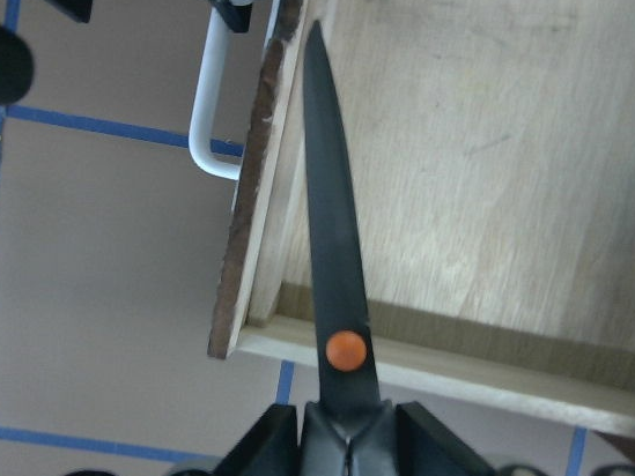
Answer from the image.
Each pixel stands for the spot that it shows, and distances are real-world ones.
Work out how far the point at (442, 156) is from the point at (493, 337). Approximately 10.3 centimeters
What's the distance to the point at (433, 303) from the camera position? Approximately 29.7 centimeters
Please report the distance between the lens and the point at (418, 99). Approximately 29.2 centimeters
Find out if the point at (632, 333) is farther than 60 centimeters from the camera
Answer yes or no. No
